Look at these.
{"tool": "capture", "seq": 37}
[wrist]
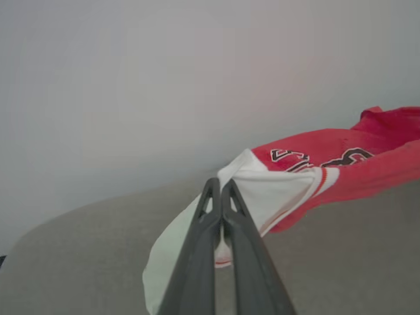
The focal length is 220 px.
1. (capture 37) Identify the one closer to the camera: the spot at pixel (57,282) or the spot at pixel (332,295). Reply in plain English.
Between the spot at pixel (57,282) and the spot at pixel (332,295), the one that comes first in depth is the spot at pixel (332,295).
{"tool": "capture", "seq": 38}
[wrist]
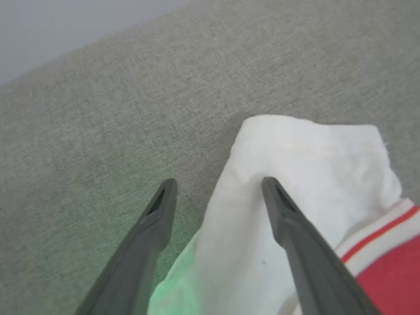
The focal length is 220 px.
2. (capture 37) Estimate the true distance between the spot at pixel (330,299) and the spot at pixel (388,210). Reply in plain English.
The actual distance between the spot at pixel (330,299) and the spot at pixel (388,210) is close to 14.2 cm.
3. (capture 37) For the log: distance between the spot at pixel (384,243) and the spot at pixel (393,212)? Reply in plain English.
The real-world distance between the spot at pixel (384,243) and the spot at pixel (393,212) is approximately 5.0 cm.
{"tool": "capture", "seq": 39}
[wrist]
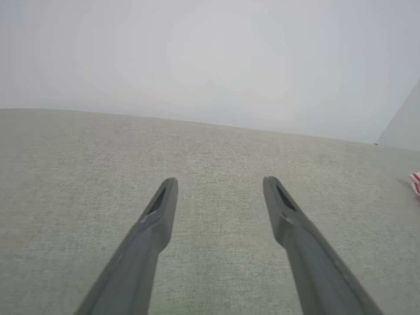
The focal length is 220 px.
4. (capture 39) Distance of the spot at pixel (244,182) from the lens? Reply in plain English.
Relative to the camera, the spot at pixel (244,182) sits at a depth of 24.3 cm.
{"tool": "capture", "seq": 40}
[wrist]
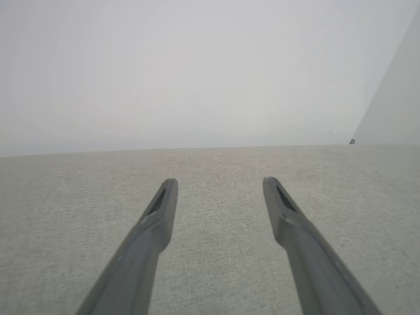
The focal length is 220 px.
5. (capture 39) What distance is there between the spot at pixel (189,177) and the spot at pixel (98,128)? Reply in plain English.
Going straight from the spot at pixel (189,177) to the spot at pixel (98,128) covers 15.2 cm.
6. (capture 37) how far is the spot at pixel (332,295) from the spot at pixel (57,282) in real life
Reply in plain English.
The distance from the spot at pixel (57,282) to the spot at pixel (332,295) is 31.2 cm.
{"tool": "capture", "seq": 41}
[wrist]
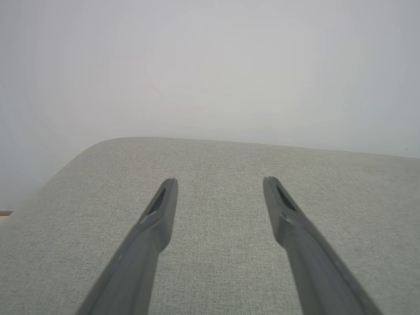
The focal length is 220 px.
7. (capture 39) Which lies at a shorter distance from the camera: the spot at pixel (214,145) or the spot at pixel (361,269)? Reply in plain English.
Between the spot at pixel (214,145) and the spot at pixel (361,269), the one more in the foreground is the spot at pixel (361,269).
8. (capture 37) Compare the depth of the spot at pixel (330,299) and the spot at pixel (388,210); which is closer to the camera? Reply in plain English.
Between the spot at pixel (330,299) and the spot at pixel (388,210), the one more in the foreground is the spot at pixel (330,299).
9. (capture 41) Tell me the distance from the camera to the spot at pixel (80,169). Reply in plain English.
Measured from the camera, the spot at pixel (80,169) is 35.7 cm away.
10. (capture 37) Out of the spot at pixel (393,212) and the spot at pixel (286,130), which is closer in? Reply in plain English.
The nearer to the camera, of the spot at pixel (393,212) and the spot at pixel (286,130), is the spot at pixel (393,212).
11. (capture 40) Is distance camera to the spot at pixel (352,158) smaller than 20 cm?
No.
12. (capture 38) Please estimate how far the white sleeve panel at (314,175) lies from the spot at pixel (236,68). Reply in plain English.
From the white sleeve panel at (314,175) to the spot at pixel (236,68) it is 8.8 cm.
